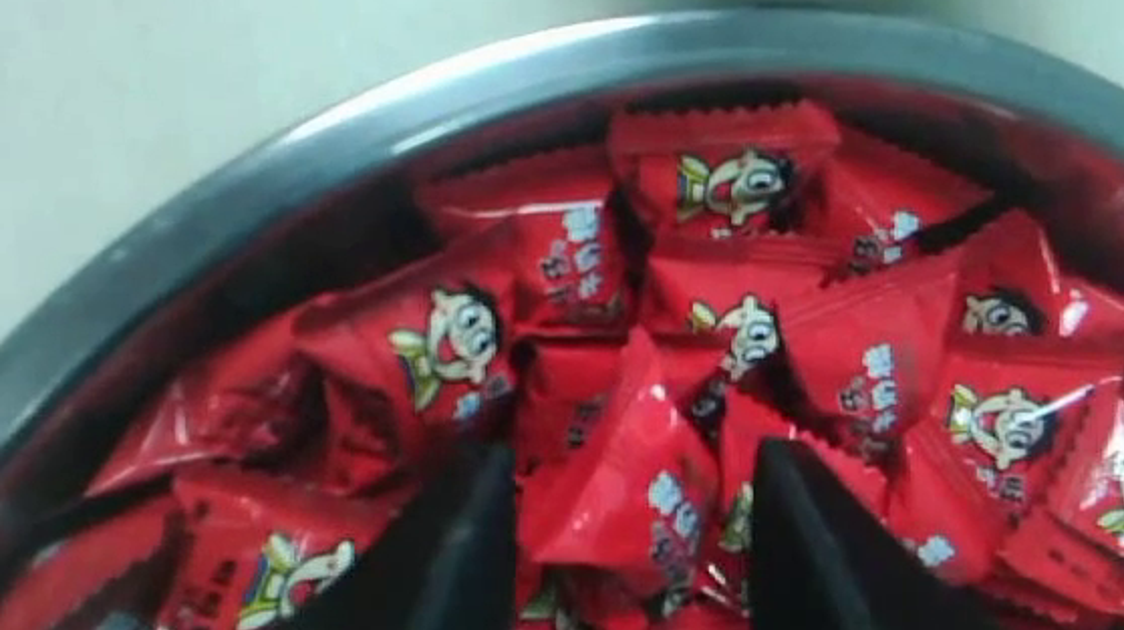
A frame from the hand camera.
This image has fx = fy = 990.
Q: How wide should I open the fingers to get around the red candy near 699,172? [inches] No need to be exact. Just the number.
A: 1
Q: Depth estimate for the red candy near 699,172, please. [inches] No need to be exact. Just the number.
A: 5
